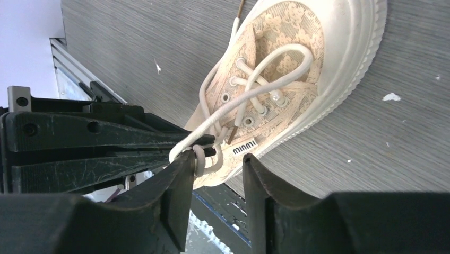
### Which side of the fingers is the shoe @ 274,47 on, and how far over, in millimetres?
right 44 millimetres

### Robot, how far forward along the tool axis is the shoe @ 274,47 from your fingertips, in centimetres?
8.2 centimetres

